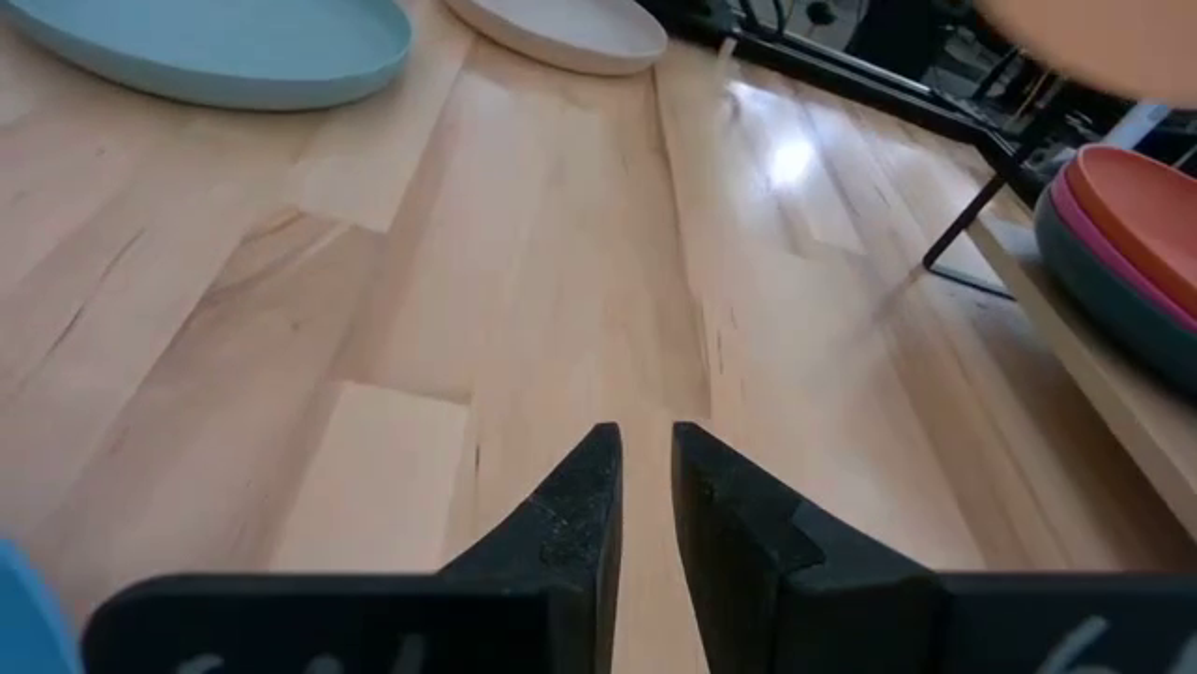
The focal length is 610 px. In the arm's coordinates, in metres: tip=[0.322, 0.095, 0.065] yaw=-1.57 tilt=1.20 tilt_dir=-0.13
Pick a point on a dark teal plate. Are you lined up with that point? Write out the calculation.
Dark teal plate: pixel (1162, 345)
Spot straight below the gripper: (539, 623)
Error right in the picture ≈ 0.255 m
Error up in the picture ≈ 0.125 m
Picture right, in the arm's axes = (cos(yaw), sin(yaw)) = (cos(-1.57), sin(-1.57)) = (0.001, -1.000)
Picture up, in the arm's axes = (-sin(yaw), cos(yaw)) = (1.000, 0.001)
Move = error right × picture right + error up × picture up = 0.255 × (0.001, -1.000) + 0.125 × (1.000, 0.001) = (0.125, -0.255) m
Goal = tip + move = (0.322, 0.095) + (0.125, -0.255) = (0.447, -0.160) m
Length of the move = √(0.125² + (-0.255)²) = 0.284 m
Lined up (within 0.02 m)? 0.284 ≥ 0.02, so no
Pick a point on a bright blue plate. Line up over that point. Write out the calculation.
Bright blue plate: pixel (259, 55)
Spot straight below the gripper: (539, 623)
Error right in the picture ≈ -0.168 m
Error up in the picture ≈ 0.254 m
Picture right, in the arm's axes = (cos(yaw), sin(yaw)) = (cos(-1.57), sin(-1.57)) = (0.001, -1.000)
Picture up, in the arm's axes = (-sin(yaw), cos(yaw)) = (1.000, 0.001)
Move = error right × picture right + error up × picture up = -0.168 × (0.001, -1.000) + 0.254 × (1.000, 0.001) = (0.254, 0.168) m
Goal = tip + move = (0.322, 0.095) + (0.254, 0.168) = (0.576, 0.263) m
Length of the move = √(0.254² + 0.168²) = 0.305 m
Lined up before the move (within 0.02 m)? 0.305 ≥ 0.02, so no
